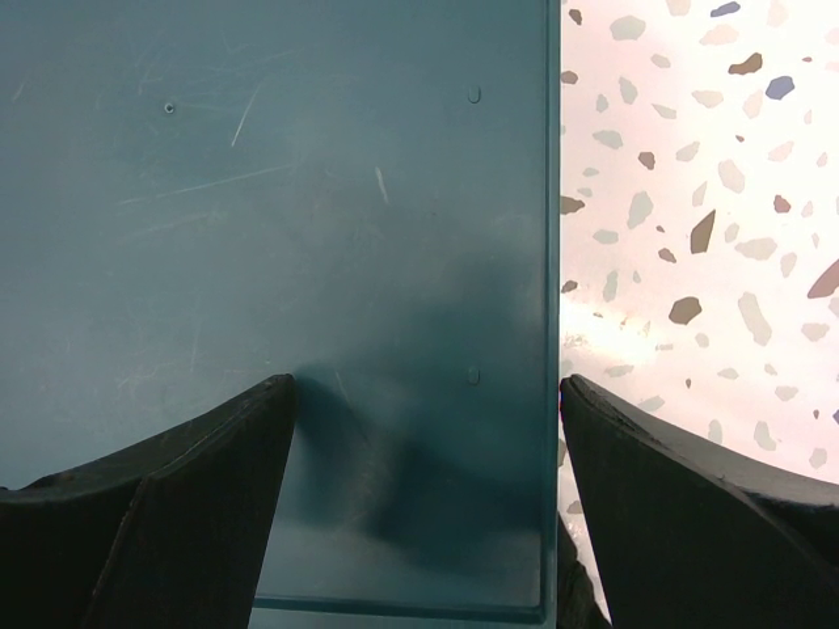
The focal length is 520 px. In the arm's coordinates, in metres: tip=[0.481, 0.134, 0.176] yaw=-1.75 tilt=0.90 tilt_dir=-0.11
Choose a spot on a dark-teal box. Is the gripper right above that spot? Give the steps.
Dark-teal box: at (264, 197)
Spot straight below the gripper: (425, 384)
Error right in the picture ≈ -0.049 m
Error up in the picture ≈ 0.055 m
Picture right, in the arm's axes = (cos(yaw), sin(yaw)) = (cos(-1.75), sin(-1.75)) = (-0.178, -0.984)
Picture up, in the arm's axes = (-sin(yaw), cos(yaw)) = (0.984, -0.178)
Move = error right × picture right + error up × picture up = -0.049 × (-0.178, -0.984) + 0.055 × (0.984, -0.178) = (0.063, 0.038) m
New position = tip + move = (0.481, 0.134) + (0.063, 0.038) = (0.544, 0.172) m
Distance to move = √(0.063² + 0.038²) = 0.074 m
Lined up (within 0.02 m)? 0.074 ≥ 0.02, so no
